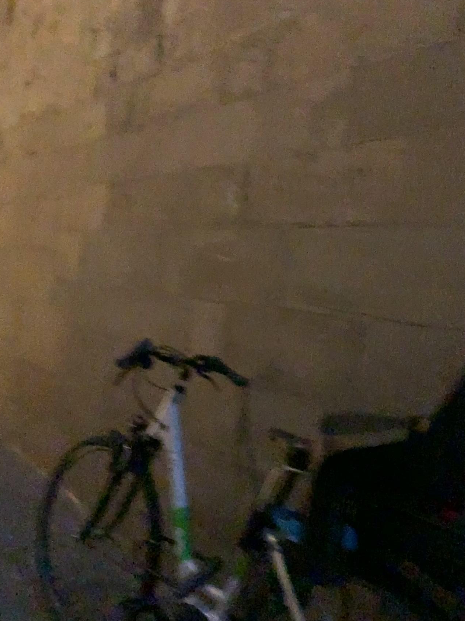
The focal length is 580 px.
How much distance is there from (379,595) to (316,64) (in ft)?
5.73

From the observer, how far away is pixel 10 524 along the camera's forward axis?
2895 millimetres

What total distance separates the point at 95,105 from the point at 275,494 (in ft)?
8.68

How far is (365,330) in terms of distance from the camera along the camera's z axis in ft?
5.89

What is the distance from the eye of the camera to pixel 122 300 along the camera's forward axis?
2.97m

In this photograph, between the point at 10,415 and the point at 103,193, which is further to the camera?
the point at 10,415

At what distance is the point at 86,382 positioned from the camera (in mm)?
3185

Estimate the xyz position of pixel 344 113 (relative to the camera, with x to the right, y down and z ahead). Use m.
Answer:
(0.38, -0.66, 1.94)

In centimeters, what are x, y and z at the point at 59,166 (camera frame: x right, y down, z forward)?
(-111, -93, 374)

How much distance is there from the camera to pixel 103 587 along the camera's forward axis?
2395 mm

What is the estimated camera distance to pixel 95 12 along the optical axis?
140 inches

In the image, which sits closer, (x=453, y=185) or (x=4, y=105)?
(x=453, y=185)

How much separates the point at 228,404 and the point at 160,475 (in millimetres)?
519

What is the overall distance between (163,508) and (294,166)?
1.49 meters

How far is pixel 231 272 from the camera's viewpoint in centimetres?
233

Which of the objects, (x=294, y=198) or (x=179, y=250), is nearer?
(x=294, y=198)

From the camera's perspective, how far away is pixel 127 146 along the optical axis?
3.06 meters

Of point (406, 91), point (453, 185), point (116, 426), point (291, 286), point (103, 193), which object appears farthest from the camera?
point (103, 193)

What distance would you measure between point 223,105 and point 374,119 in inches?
32.8

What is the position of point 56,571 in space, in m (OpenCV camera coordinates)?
(-0.73, 1.08, 2.49)

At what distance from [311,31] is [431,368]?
1.30 m

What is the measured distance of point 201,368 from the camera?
7.28 feet

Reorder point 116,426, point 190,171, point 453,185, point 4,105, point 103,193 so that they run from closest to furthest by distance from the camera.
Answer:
point 453,185
point 190,171
point 116,426
point 103,193
point 4,105
